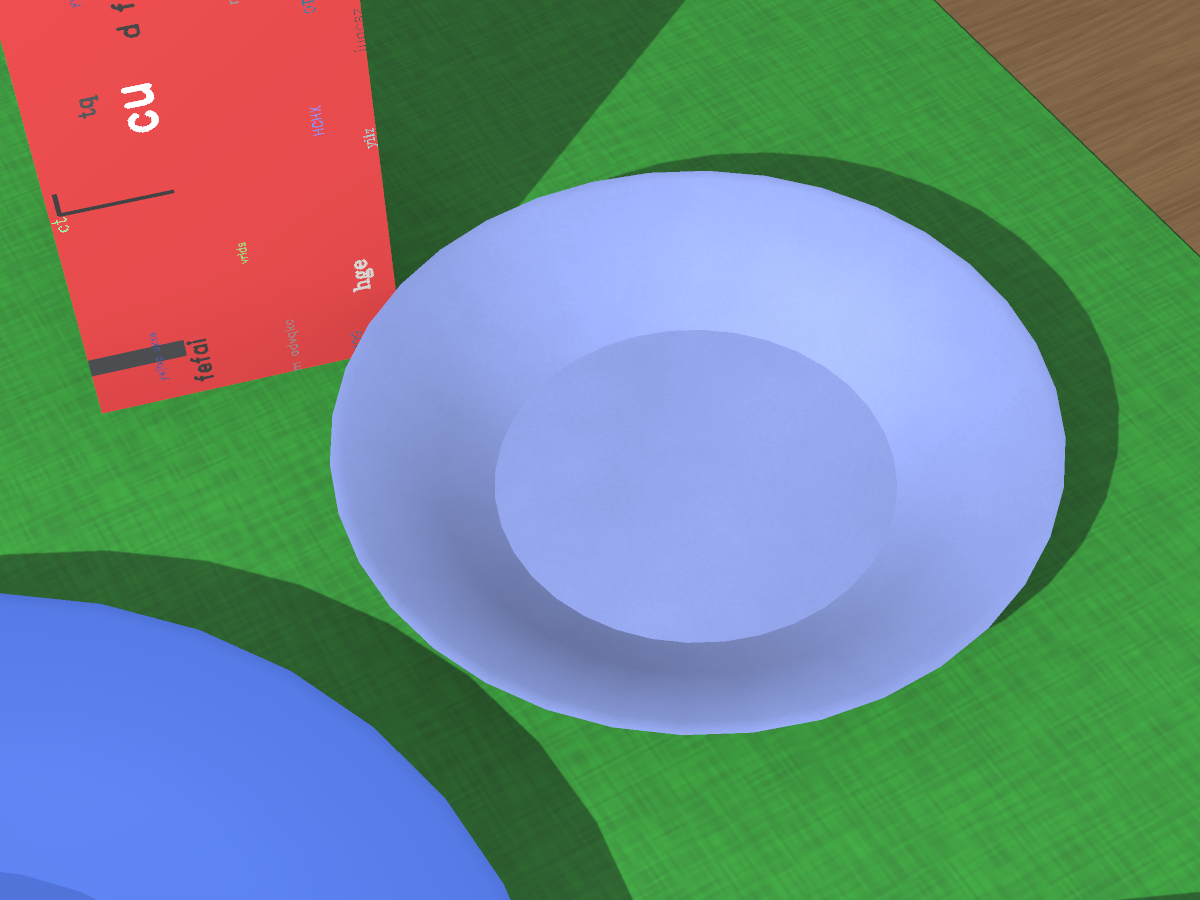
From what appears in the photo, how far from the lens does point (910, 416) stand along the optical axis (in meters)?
0.56

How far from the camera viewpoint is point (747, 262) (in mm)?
586

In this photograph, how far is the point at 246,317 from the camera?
56.5 centimetres

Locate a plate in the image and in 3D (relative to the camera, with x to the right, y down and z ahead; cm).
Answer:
[697, 452], at (2.2, 0.1, 56.0)

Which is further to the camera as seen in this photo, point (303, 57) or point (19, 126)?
point (19, 126)

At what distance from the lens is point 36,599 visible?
1.686 feet

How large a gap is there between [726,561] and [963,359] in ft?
0.24

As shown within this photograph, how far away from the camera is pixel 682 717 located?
19.45 inches

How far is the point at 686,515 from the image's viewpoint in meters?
0.55

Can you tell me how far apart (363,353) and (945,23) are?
0.20 metres

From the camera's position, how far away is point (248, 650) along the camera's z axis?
20.96 inches

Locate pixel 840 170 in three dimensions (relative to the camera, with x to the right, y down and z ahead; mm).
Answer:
(61, -71, 623)

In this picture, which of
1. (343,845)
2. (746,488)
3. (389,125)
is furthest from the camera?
(389,125)

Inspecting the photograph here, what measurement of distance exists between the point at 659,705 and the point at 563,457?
0.08m

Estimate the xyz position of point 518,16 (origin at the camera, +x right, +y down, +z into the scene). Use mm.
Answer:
(-22, -117, 663)

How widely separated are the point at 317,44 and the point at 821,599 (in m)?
0.16

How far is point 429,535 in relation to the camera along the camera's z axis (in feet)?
1.75

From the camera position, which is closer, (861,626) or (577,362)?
(861,626)
